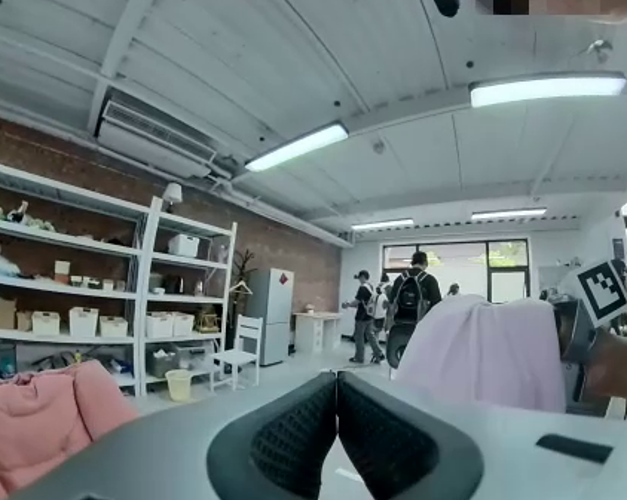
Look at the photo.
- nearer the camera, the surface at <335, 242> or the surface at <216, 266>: The surface at <216, 266>.
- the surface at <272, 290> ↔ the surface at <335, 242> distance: 2.6 metres.
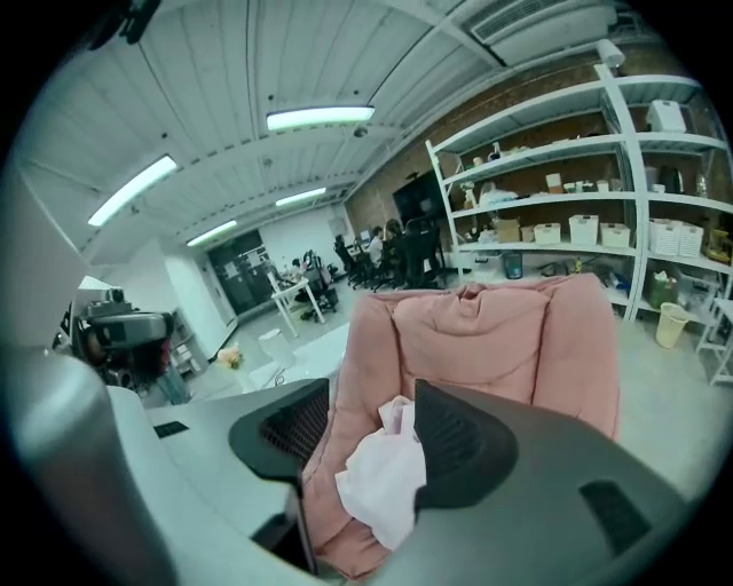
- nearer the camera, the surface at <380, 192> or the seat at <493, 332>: The seat at <493, 332>.
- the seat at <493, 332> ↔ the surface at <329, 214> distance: 6.8 metres.
